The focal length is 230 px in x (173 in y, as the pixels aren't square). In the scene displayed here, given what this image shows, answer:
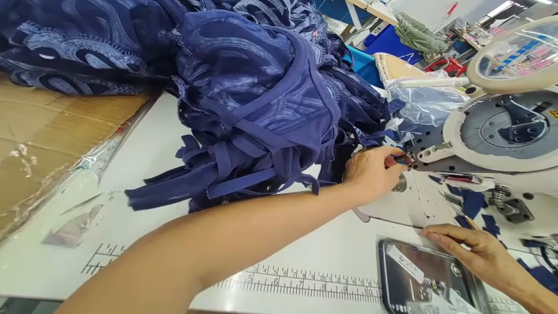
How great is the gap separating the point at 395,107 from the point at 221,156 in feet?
1.426

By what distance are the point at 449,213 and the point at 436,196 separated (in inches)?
1.40

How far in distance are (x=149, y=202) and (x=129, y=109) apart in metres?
0.148

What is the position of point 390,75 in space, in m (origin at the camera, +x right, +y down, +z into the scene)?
(0.331, -0.314, 0.623)

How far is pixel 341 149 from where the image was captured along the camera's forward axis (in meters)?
0.381

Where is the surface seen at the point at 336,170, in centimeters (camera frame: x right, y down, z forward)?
(8.8, 2.7, 36.2)

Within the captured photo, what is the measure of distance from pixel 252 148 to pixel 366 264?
23.7 cm

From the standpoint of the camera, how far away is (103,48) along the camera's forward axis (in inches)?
6.02

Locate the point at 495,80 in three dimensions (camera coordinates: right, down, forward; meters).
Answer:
(0.234, -0.108, 0.225)

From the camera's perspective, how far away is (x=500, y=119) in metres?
0.241

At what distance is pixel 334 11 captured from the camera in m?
1.580

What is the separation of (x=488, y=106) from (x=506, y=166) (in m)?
0.101

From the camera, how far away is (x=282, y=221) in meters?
0.203

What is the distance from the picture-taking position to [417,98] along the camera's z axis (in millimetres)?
474

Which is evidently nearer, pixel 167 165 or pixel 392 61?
pixel 167 165

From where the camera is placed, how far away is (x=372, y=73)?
0.738 m

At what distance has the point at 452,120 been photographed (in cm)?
26.9

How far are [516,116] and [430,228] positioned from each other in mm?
218

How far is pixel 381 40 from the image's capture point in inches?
82.15
